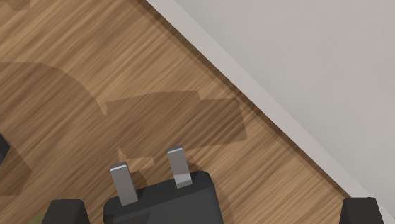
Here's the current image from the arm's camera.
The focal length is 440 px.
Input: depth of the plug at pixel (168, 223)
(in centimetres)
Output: around 17.2 centimeters
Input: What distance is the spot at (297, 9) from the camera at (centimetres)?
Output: around 17.0 centimeters
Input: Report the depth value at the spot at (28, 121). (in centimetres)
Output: around 16.9 centimeters
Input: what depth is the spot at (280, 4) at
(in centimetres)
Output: around 16.8 centimeters
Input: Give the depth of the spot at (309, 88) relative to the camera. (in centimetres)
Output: around 18.2 centimeters
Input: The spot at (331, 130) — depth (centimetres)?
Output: around 19.1 centimeters
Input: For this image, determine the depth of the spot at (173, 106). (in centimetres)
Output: around 17.7 centimeters
